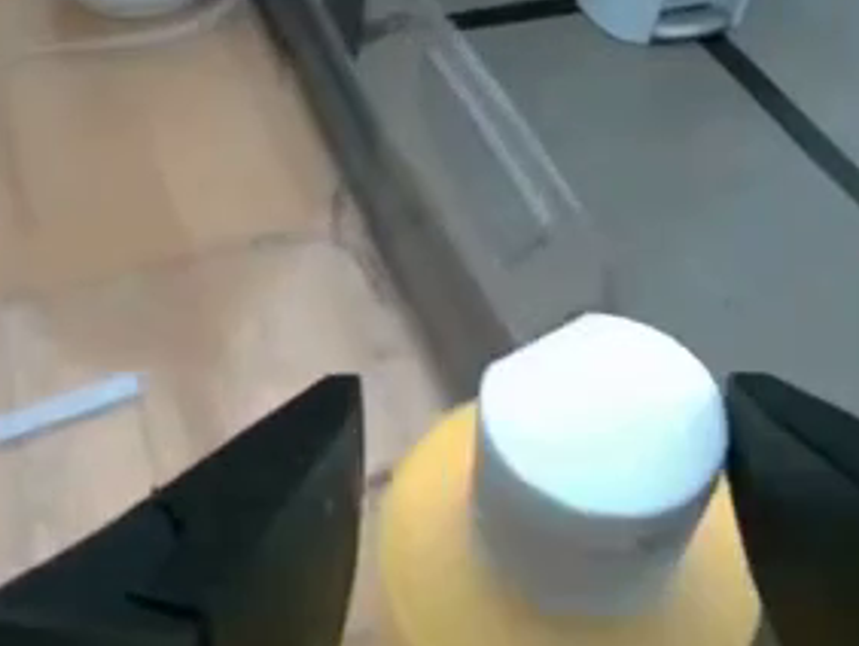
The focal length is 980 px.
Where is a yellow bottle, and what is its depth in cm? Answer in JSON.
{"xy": [568, 586], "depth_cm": 10.1}
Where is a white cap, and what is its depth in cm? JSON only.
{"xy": [601, 409], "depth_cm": 9.9}
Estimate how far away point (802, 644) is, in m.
0.087
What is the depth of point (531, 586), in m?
0.103
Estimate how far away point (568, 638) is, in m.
0.105
